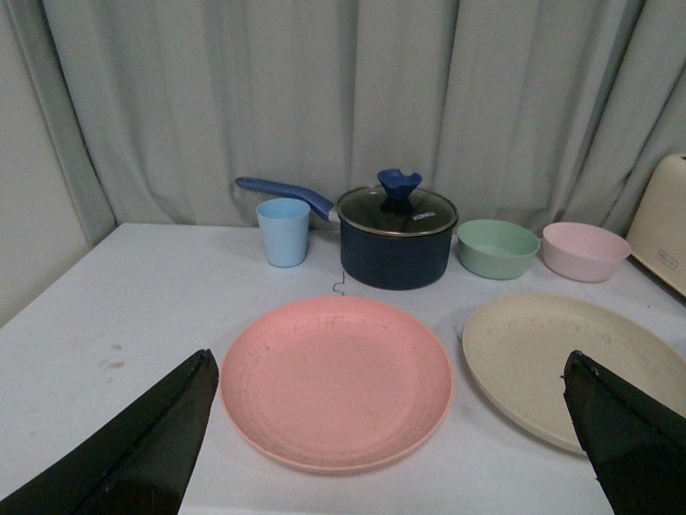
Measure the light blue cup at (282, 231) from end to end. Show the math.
Real size ≈ 10.2 cm
Endpoints: (282, 199), (282, 266)
Size in pixels = 266 - 199 = 67 px
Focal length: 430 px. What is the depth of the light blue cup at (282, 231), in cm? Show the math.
Depth = focal length * real size / size in pixels = 430 * 10.2 / 67 = 65.5 cm
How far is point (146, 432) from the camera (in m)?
0.072
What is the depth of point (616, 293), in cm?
59.2
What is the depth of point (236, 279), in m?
0.603
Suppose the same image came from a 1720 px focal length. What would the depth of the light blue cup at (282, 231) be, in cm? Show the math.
Depth = focal length * real size / size in pixels = 1720 * 10.2 / 67 = 261.9 cm
